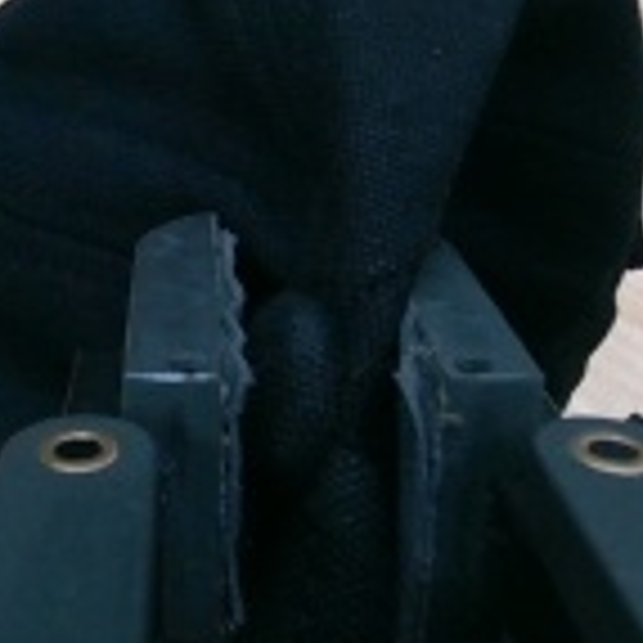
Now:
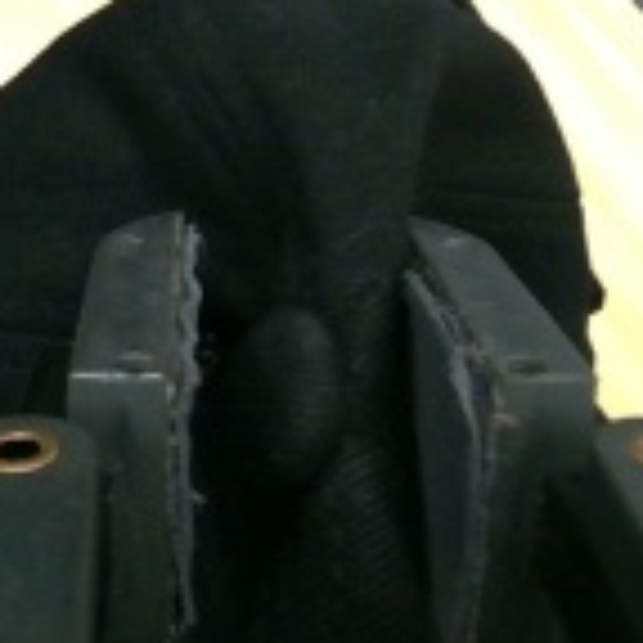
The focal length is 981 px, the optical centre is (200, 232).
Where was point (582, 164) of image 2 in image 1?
out of view
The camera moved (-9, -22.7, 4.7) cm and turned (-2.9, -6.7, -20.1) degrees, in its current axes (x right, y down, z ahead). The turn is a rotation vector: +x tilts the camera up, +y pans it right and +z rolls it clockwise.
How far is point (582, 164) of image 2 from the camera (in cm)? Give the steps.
Same point in image 1: out of view, so can't triangulate
Depth ≈ 47.9 cm
